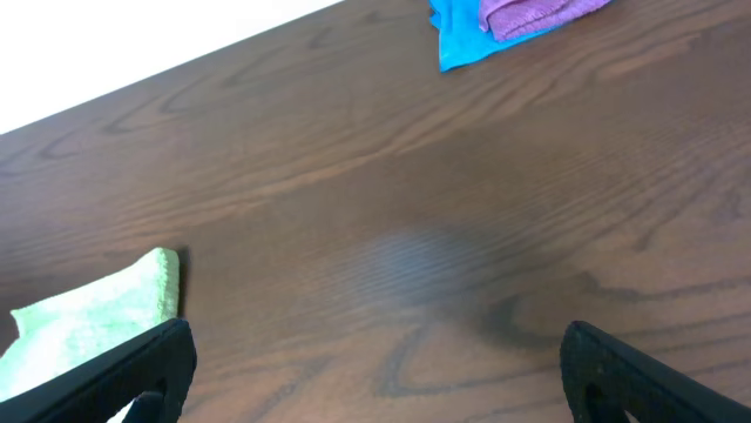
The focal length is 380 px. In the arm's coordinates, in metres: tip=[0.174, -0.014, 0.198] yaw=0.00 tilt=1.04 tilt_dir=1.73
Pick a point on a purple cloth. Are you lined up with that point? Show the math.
Purple cloth: at (514, 18)
Going straight down, the gripper lands: below the picture
Gap right in the picture ≈ 0.118 m
Gap up in the picture ≈ 0.398 m
Picture right, in the arm's axes = (cos(yaw), sin(yaw)) = (cos(0.00), sin(0.00)) = (1.000, 0.000)
Picture up, in the arm's axes = (-sin(yaw), cos(yaw)) = (0.000, 1.000)
Move = gap right × picture right + gap up × picture up = 0.118 × (1.000, 0.000) + 0.398 × (0.000, 1.000) = (0.118, 0.398) m
New position = tip + move = (0.174, -0.014) + (0.118, 0.398) = (0.292, 0.384) m
Length of the move = √(0.118² + 0.398²) = 0.415 m
Lined up (within 0.02 m)? 0.415 ≥ 0.02, so no
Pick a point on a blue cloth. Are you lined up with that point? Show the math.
Blue cloth: at (467, 45)
Going straight down, the gripper lands: below the picture
Gap right in the picture ≈ 0.064 m
Gap up in the picture ≈ 0.390 m
Picture right, in the arm's axes = (cos(yaw), sin(yaw)) = (cos(0.00), sin(0.00)) = (1.000, 0.000)
Picture up, in the arm's axes = (-sin(yaw), cos(yaw)) = (0.000, 1.000)
Move = gap right × picture right + gap up × picture up = 0.064 × (1.000, 0.000) + 0.390 × (0.000, 1.000) = (0.064, 0.390) m
New position = tip + move = (0.174, -0.014) + (0.064, 0.390) = (0.238, 0.376) m
Length of the move = √(0.064² + 0.390²) = 0.395 m
Lined up (within 0.02 m)? 0.395 ≥ 0.02, so no
